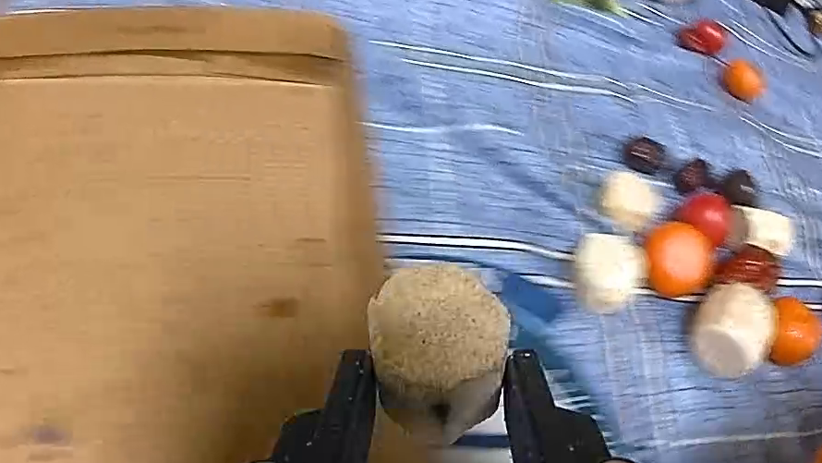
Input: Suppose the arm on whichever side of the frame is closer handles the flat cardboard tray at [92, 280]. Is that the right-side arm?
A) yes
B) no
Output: B)
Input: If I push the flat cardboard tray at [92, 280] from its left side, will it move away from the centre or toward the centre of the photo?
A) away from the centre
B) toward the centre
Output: B)
